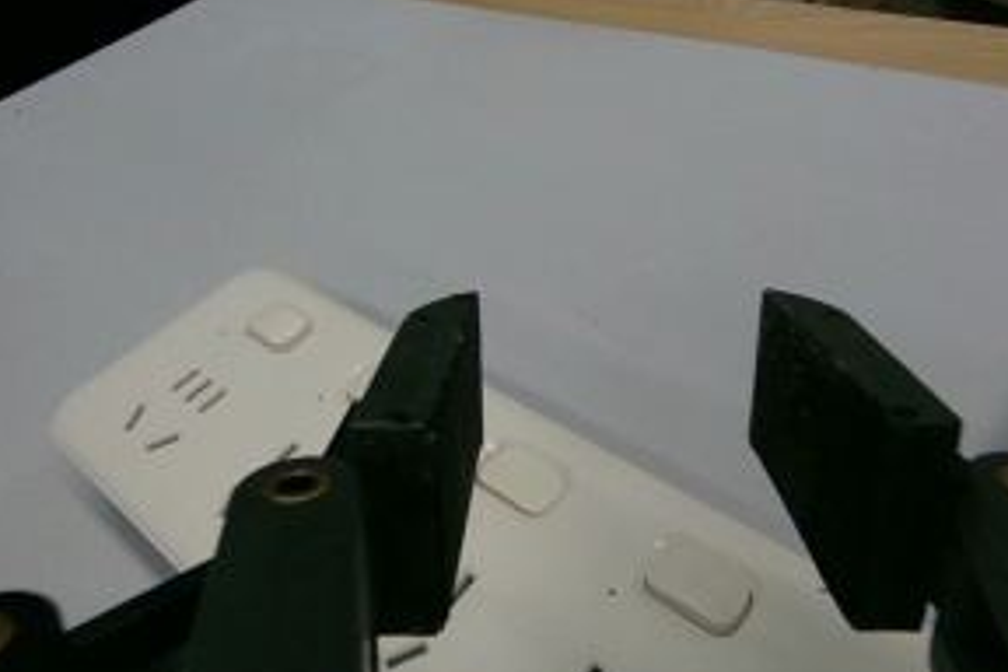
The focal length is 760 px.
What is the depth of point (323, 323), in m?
0.20
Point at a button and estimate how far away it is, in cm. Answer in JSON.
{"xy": [698, 582], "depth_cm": 13.2}
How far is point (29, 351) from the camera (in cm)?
25.1
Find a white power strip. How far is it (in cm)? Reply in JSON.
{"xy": [642, 617], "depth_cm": 13.1}
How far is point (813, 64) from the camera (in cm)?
31.8
